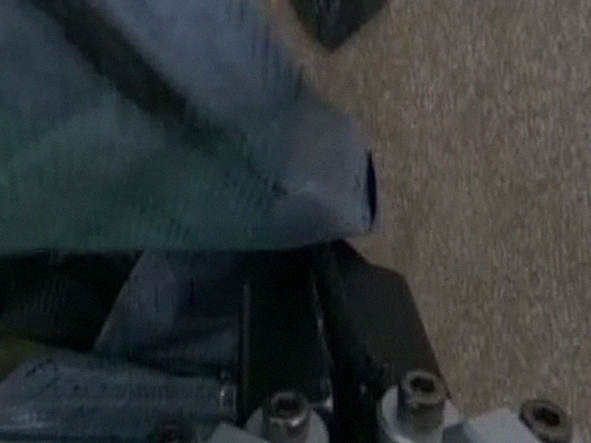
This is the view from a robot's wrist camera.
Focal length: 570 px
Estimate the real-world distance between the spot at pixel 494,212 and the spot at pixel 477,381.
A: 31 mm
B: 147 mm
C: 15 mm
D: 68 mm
D
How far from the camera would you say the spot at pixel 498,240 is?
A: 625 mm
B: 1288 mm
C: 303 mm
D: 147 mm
C
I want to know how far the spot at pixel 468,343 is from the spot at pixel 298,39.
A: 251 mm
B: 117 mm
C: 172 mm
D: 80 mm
C
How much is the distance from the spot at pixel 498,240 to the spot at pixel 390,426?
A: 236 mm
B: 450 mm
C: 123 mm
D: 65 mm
A
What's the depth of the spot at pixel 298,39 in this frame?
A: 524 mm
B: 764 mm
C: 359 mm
C
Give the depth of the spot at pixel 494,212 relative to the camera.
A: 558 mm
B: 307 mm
B
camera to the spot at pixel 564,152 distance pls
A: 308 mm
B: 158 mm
A
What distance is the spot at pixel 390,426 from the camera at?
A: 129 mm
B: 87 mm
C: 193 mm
B
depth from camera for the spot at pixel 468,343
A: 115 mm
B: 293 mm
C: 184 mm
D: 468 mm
B
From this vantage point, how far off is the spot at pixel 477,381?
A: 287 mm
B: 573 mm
A
